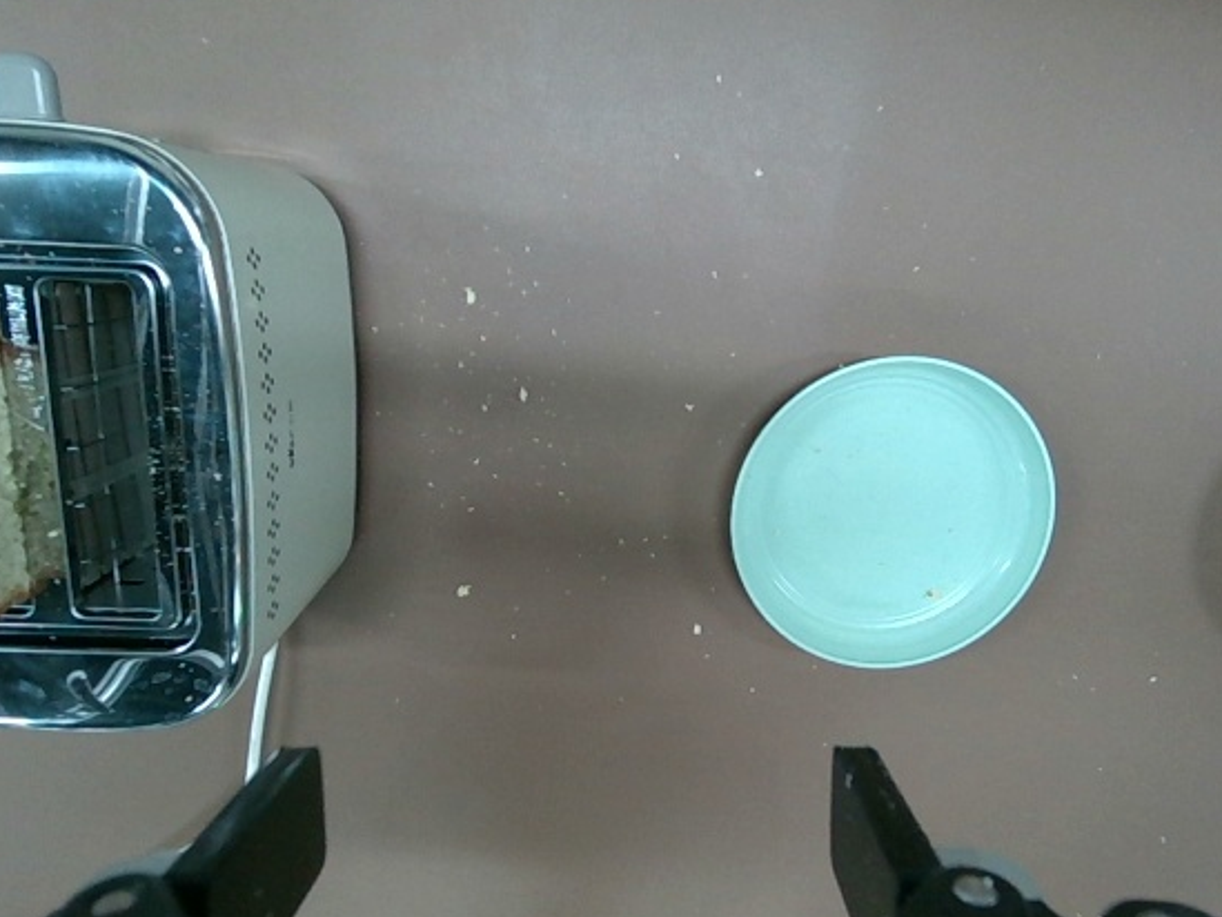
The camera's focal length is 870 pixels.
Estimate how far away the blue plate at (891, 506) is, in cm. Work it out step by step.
Physical size ≈ 19.8 cm
Opposite edges: (733, 511), (1053, 511)
Apparent size = 1053 - 733 = 320 px
Depth = focal length · physical size / apparent size = 870 · 19.8 / 320 = 53.8 cm
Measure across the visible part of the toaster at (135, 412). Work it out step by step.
Physical size ≈ 24.2 cm
Opposite edges: (135, 136), (135, 726)
Apparent size = 726 - 136 = 590 px
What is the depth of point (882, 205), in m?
0.502
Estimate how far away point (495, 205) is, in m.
0.496
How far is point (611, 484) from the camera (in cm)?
53.6
